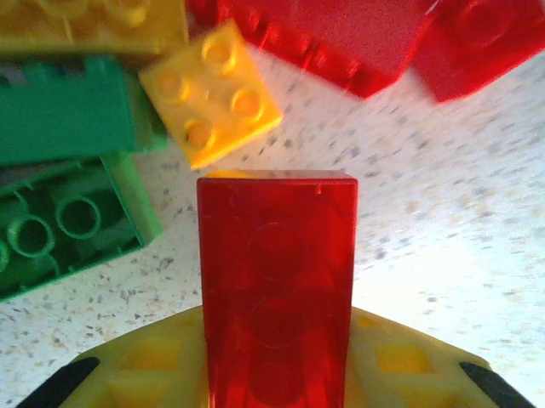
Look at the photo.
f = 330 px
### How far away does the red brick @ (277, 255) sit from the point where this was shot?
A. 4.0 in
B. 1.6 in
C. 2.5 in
C

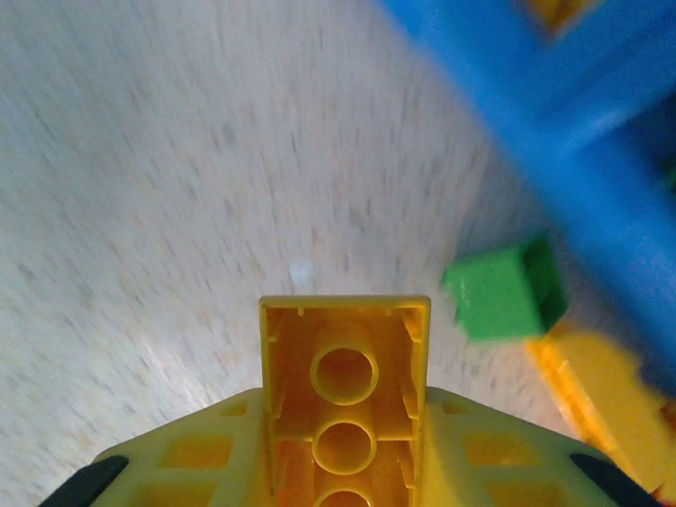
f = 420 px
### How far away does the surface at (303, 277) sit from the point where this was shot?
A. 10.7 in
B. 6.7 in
B

